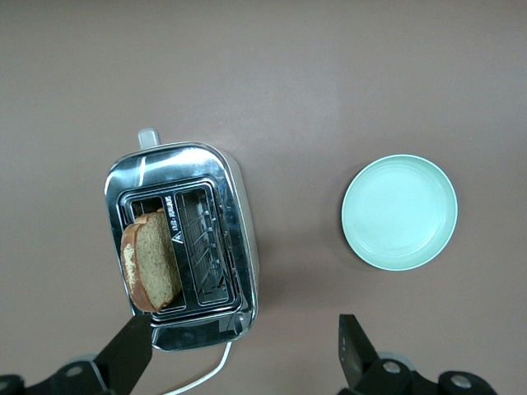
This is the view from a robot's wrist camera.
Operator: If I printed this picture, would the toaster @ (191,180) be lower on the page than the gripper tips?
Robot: no
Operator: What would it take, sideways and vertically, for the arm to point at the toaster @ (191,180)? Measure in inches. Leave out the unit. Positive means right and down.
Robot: [-2.9, -2.7]
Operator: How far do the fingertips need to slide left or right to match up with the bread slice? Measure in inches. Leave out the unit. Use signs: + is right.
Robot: -4.6
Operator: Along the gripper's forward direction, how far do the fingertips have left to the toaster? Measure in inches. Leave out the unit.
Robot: 8.1
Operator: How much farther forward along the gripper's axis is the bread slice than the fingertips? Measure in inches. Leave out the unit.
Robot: 7.2
